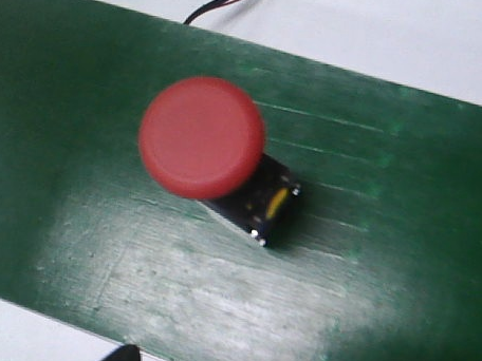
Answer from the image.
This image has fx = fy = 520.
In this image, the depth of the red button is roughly 144 mm.
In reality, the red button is 35 mm wide.
